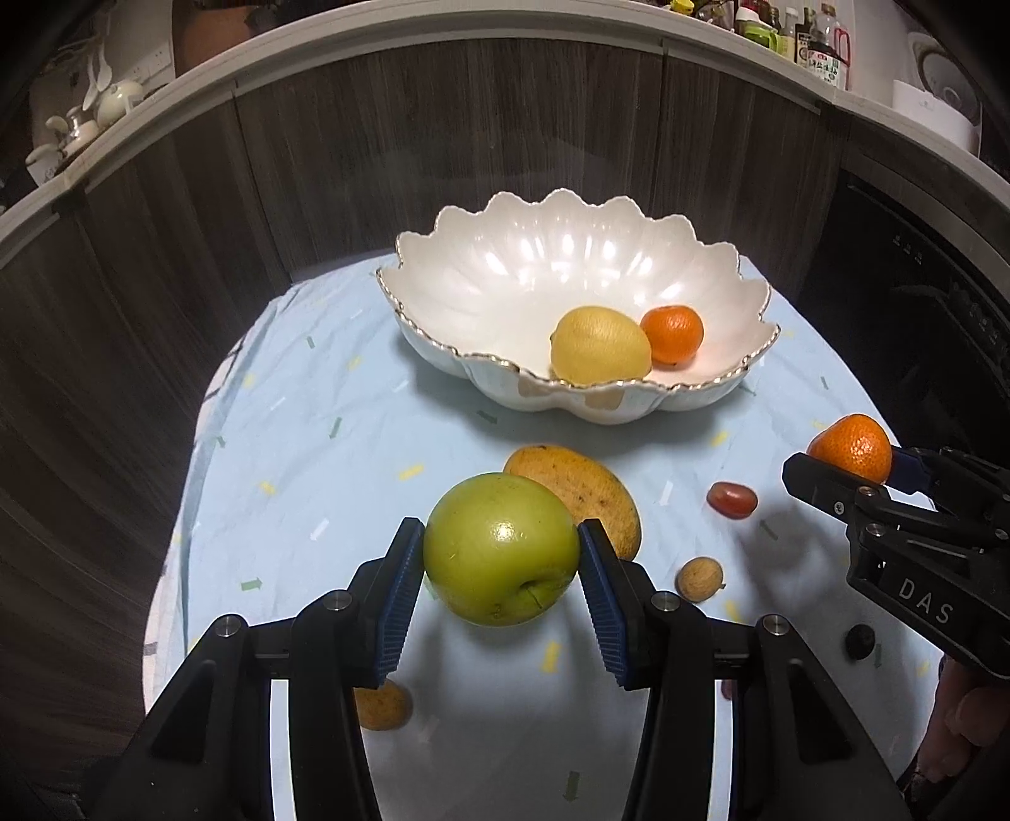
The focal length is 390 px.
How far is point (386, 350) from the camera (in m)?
0.28
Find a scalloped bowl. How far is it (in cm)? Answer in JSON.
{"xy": [478, 295], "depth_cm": 31.2}
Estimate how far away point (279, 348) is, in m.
0.29
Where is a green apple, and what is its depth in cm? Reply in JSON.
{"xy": [499, 537], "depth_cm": 9.7}
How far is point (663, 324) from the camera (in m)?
0.23
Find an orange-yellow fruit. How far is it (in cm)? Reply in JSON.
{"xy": [675, 331], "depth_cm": 23.0}
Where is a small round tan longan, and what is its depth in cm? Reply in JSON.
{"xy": [699, 580], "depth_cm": 15.1}
